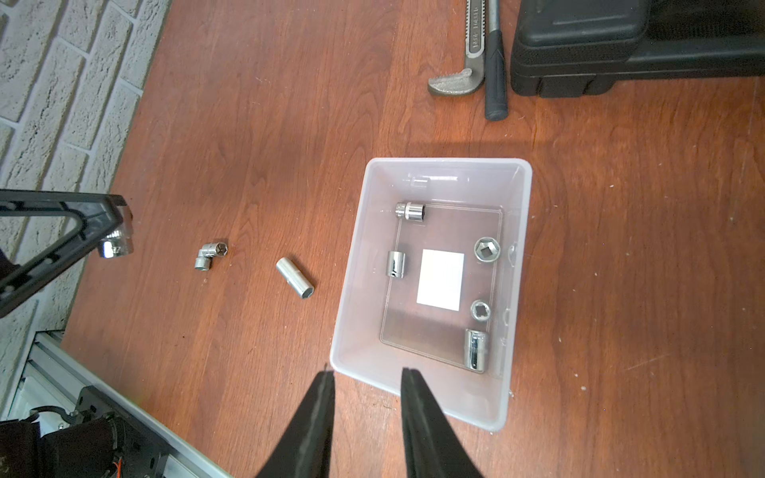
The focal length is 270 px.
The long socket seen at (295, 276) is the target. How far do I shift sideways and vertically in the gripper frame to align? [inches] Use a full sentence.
In the end effector's frame, pointing the fingers straight at the long socket seen at (295, 276) calls for a shift of 3.1 inches left and 2.9 inches down.
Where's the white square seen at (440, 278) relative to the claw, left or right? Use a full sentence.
Relative to the end effector, the white square seen at (440, 278) falls on the right.
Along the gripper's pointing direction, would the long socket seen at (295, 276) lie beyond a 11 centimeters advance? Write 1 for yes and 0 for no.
1
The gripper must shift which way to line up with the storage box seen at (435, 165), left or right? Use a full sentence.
From the hand's current position, the storage box seen at (435, 165) is to the right.
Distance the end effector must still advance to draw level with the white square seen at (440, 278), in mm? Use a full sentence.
The approach depth from the fingertips to the white square seen at (440, 278) is about 131 millimeters.
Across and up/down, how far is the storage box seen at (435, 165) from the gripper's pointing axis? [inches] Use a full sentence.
The sideways and vertical offset from the gripper's axis to the storage box seen at (435, 165) is 1.7 inches right and 1.7 inches up.
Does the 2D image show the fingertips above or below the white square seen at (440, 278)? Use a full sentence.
In the 2D image, the fingertips are below the white square seen at (440, 278).
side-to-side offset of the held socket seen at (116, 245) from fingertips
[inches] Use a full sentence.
Lining my fingers up with the held socket seen at (116, 245) takes a sideways move of 5.7 inches left.
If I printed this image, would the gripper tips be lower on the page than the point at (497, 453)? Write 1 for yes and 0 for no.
0.
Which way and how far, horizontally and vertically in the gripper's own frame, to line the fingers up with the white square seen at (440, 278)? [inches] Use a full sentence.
In the gripper's frame, pointing the fingers straight at the white square seen at (440, 278) calls for a shift of 2.3 inches right and 1.9 inches down.
